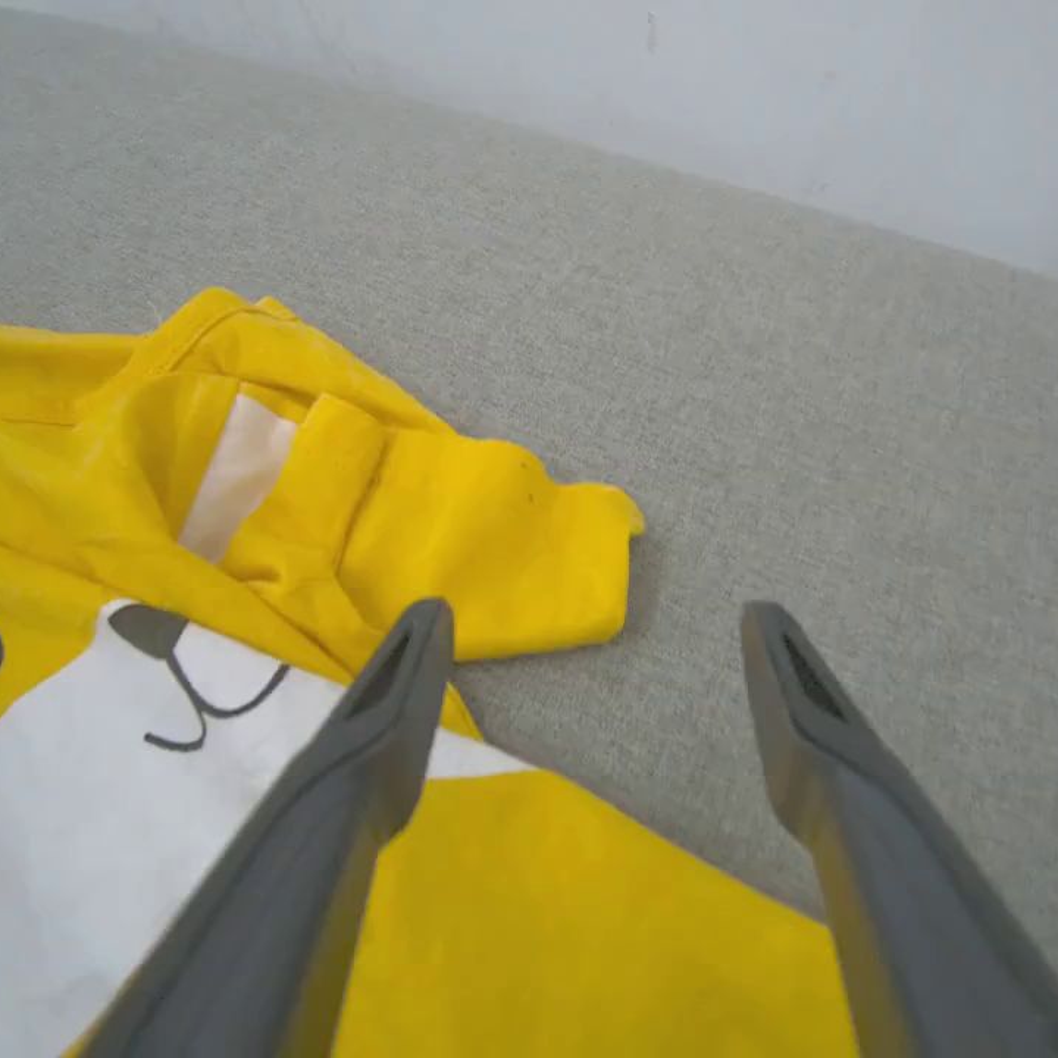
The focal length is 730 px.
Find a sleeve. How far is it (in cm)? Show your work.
Location: (428, 512)
Endpoints: (279, 478), (625, 601)
Span in pixels = √((625 − 279)² + (601 − 478)²) = 367 px
Physical span ≈ 10.4 cm
Distance = focal length × physical span ÷ span in pixels = 730 × 10.4 ÷ 367 = 20.7 cm
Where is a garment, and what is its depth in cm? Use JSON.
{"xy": [49, 553], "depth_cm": 18.7}
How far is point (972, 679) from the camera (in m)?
0.20
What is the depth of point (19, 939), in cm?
14.5
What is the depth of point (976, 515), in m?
0.23
